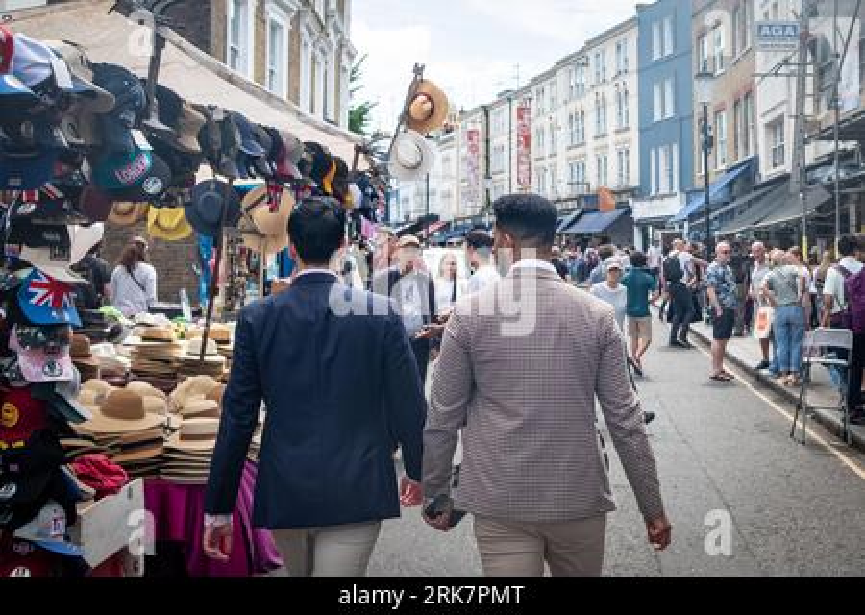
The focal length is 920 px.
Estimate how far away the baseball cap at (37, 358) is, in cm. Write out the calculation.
Endpoints: (8, 346), (70, 346)
Actual span ~ 24.6 cm
Span in the image = 70 - 8 = 62 px
Distance = focal length * actual span / span in the image = 920 * 24.6 / 62 = 365.0 cm
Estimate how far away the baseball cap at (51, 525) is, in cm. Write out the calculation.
Endpoints: (13, 533), (82, 555)
Actual span ~ 28.9 cm
Span in the image = sqrt((82 - 13)**2 + (555 - 533)**2) = 72 px
Distance = focal length * actual span / span in the image = 920 * 28.9 / 72 = 369.3 cm
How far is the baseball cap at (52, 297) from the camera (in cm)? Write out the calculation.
Endpoints: (15, 296), (75, 296)
Actual span ~ 23.8 cm
Span in the image = 75 - 15 = 60 px
Distance = focal length * actual span / span in the image = 920 * 23.8 / 60 = 364.9 cm
